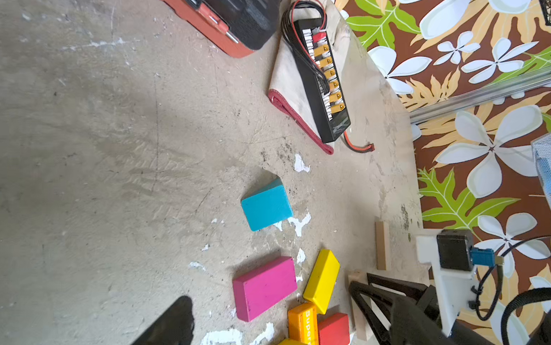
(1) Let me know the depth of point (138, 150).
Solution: Somewhere near 0.166 metres.
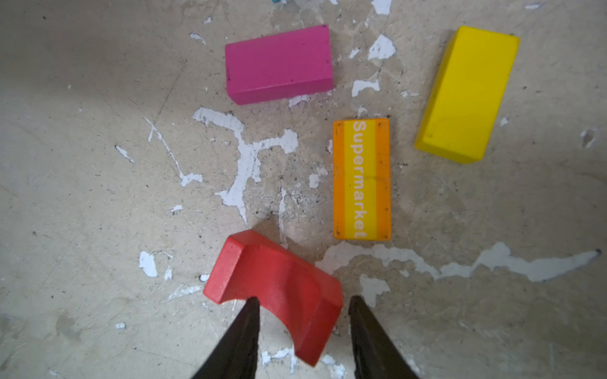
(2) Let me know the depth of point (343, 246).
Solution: Somewhere near 0.122 metres.
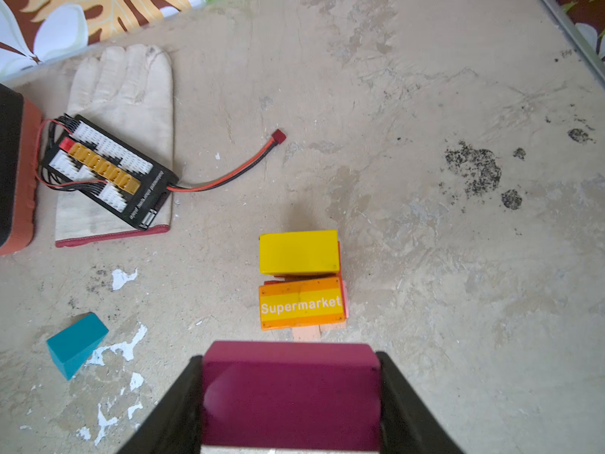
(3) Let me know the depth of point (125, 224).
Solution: Somewhere near 0.271 metres.
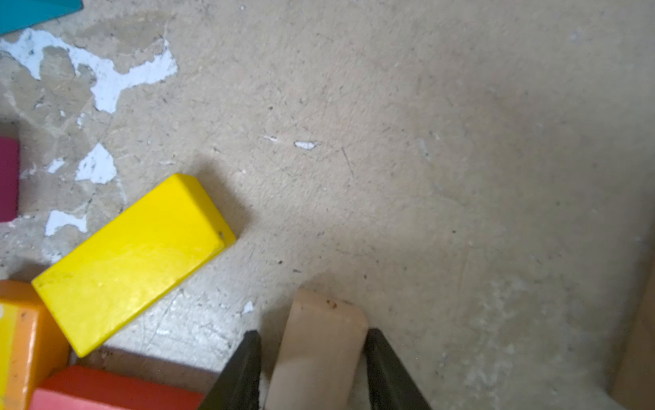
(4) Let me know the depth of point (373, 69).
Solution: Somewhere near 0.100 metres.
